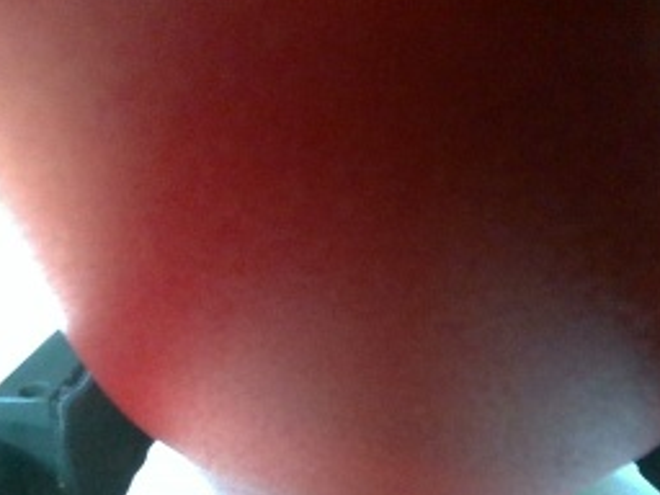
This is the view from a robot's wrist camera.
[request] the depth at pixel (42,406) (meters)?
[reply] 0.063 m.
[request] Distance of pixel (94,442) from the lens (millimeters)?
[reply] 71 mm.
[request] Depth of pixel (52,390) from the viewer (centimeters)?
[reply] 6.5 cm.
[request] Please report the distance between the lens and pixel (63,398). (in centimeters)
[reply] 6.4 cm.
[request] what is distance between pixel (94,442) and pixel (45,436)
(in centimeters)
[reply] 0.8 cm.
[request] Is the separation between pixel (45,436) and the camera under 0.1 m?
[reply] Yes.
